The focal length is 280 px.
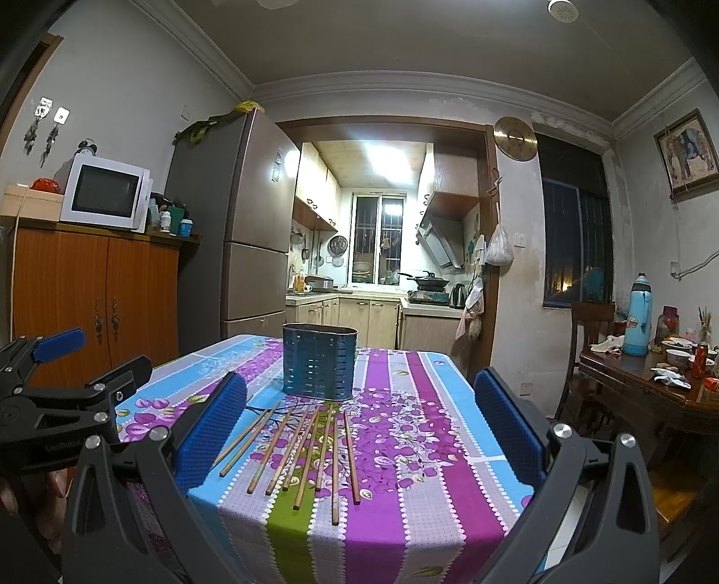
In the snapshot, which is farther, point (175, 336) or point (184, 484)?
point (175, 336)

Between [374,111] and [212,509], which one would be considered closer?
[212,509]

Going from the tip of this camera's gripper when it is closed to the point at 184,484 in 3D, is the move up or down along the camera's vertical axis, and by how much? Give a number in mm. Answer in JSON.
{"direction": "down", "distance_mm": 23}

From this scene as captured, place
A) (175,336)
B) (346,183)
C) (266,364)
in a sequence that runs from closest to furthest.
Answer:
(266,364), (175,336), (346,183)

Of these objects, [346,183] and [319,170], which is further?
[346,183]

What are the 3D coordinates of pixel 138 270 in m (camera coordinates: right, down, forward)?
(-0.876, -0.108, 0.824)

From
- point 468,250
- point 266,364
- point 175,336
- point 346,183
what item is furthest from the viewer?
point 346,183

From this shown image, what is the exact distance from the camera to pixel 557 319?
5.075ft

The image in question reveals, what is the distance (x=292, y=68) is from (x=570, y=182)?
2.307 meters

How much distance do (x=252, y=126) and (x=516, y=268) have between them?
5.628ft

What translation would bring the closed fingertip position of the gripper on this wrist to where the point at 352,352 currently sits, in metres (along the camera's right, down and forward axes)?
(-0.017, 0.071, 0.402)

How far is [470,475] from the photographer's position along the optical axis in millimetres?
290

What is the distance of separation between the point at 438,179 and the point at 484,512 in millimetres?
2056

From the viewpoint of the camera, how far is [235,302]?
115.7cm

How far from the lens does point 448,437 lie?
0.395 m

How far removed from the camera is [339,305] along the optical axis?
3495 mm

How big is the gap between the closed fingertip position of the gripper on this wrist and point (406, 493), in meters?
0.245

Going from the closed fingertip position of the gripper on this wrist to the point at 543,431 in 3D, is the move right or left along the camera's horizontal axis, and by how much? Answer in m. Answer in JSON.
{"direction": "right", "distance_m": 0.061}

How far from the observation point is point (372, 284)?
13.157 ft

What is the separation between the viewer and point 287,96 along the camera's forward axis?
171.5cm

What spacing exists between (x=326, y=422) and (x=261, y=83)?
2430mm

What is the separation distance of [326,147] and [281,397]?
107.07 inches

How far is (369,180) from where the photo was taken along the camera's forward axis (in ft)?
11.661

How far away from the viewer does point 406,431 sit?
0.419 metres

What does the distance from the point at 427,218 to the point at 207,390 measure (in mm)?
2467

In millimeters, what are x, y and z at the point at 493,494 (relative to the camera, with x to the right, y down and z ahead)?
(163, 242, 245)

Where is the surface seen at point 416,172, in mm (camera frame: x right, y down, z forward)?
(680, -1527, 3090)
